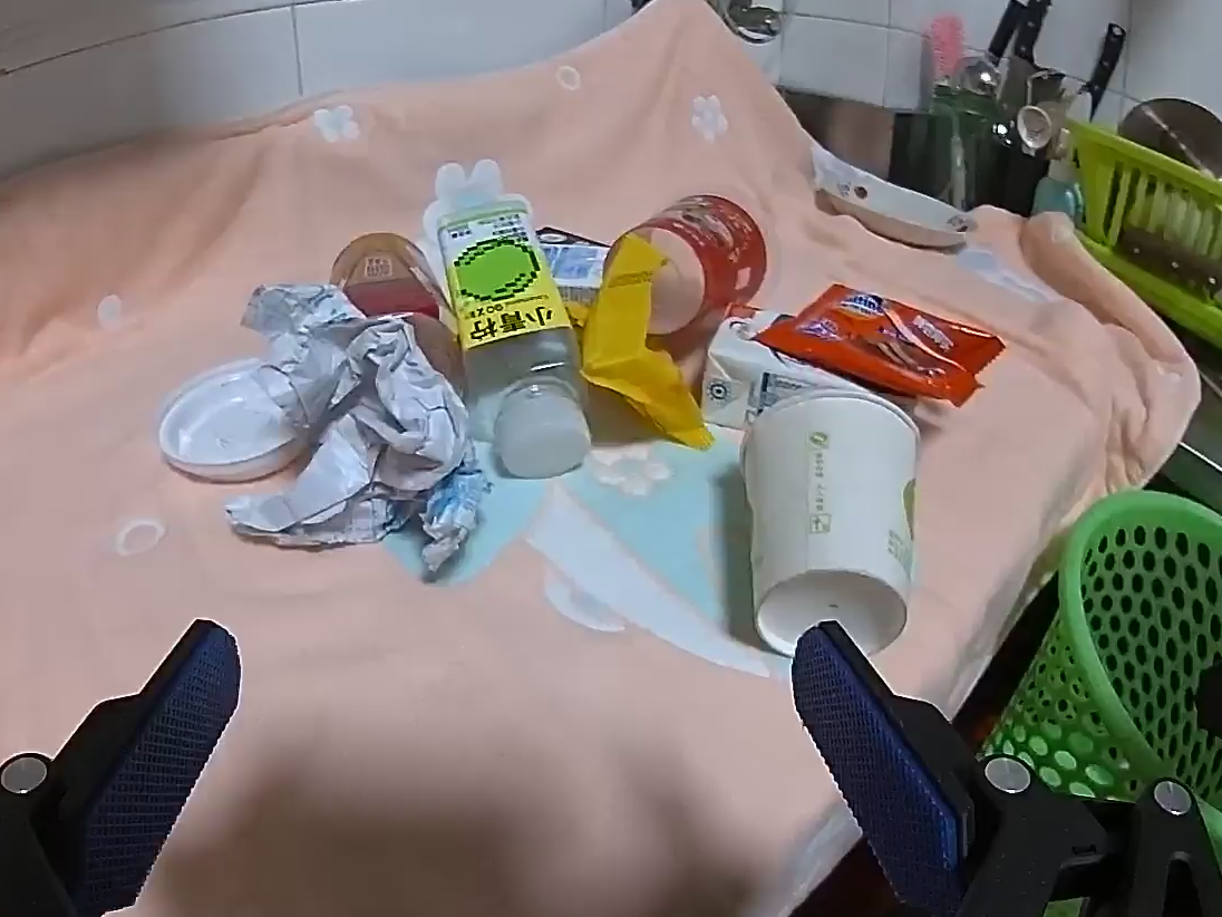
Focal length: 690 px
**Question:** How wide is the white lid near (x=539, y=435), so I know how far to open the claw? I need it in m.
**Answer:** 0.040

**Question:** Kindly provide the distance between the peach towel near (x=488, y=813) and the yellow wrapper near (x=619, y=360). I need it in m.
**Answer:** 0.180

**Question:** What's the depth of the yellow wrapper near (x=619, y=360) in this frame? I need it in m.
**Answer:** 0.279

